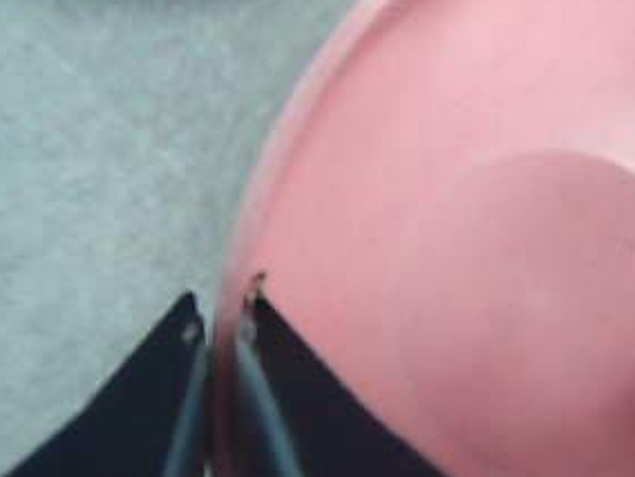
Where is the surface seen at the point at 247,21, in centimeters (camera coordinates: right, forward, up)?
(-1.7, 23.8, 5.2)

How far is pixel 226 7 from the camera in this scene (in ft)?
0.779

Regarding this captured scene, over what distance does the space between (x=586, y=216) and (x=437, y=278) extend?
29mm

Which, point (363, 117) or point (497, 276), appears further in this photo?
point (497, 276)

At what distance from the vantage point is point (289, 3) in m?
0.240

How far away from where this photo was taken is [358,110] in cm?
15.8

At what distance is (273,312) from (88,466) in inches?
1.71

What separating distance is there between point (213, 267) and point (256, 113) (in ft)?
0.125

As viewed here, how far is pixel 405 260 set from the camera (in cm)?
17.7

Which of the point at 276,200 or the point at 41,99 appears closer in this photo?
the point at 276,200

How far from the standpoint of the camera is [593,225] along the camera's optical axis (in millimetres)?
184

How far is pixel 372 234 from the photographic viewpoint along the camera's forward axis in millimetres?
170

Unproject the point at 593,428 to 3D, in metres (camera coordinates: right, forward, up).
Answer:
(0.047, 0.184, -0.032)

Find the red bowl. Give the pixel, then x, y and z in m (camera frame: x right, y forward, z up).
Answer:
(607, 242), at (0.050, 0.184, 0.000)

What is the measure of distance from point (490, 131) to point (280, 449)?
9.6 centimetres

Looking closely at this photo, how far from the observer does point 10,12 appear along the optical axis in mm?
228

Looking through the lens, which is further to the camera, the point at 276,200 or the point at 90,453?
the point at 276,200

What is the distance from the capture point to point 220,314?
0.394 feet
